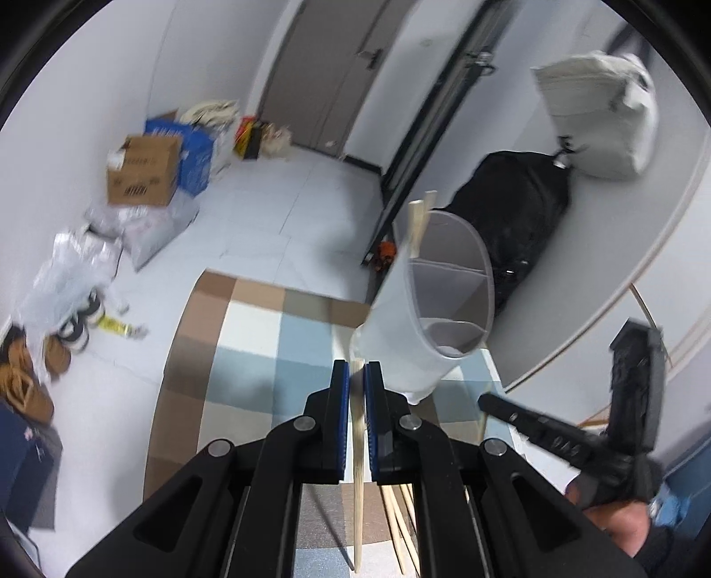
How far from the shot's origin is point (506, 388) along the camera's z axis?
1.551 ft

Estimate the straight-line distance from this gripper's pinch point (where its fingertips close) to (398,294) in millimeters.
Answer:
110

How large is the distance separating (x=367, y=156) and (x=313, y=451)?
251.7 centimetres

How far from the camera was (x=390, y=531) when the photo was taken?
0.188 metres

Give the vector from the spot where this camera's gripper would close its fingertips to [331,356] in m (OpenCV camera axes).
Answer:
(-0.027, 0.025, 0.176)

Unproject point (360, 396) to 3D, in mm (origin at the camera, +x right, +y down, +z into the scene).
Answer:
(2, 43, 121)

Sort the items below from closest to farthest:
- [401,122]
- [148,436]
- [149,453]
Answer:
[149,453]
[148,436]
[401,122]

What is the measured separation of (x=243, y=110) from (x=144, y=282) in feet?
6.153

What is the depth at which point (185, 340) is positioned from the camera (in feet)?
0.781

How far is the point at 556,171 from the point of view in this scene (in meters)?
0.380

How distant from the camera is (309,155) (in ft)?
6.586

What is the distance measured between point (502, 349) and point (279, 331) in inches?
17.96

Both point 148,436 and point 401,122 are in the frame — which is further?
point 401,122

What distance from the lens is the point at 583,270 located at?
35.5 cm

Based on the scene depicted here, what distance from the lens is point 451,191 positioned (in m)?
0.942

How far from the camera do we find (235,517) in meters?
0.051

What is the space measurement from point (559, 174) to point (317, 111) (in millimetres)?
2174

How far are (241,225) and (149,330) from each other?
2.049 feet

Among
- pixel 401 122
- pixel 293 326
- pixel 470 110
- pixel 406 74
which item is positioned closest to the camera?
pixel 293 326

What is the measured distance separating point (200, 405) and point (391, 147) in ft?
8.002

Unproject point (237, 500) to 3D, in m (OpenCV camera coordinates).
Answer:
(-0.033, 0.055, 0.056)

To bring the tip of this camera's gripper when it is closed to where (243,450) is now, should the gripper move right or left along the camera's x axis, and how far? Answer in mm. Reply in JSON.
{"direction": "left", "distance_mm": 34}

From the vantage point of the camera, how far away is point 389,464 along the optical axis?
0.068 m

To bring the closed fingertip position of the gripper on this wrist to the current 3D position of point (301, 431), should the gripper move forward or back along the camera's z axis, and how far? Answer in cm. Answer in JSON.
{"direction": "back", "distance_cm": 5.5}

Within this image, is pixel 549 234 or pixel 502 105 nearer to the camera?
pixel 549 234

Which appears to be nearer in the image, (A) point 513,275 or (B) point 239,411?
(B) point 239,411

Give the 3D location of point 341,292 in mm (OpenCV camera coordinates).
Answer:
(-51, -42, 1038)
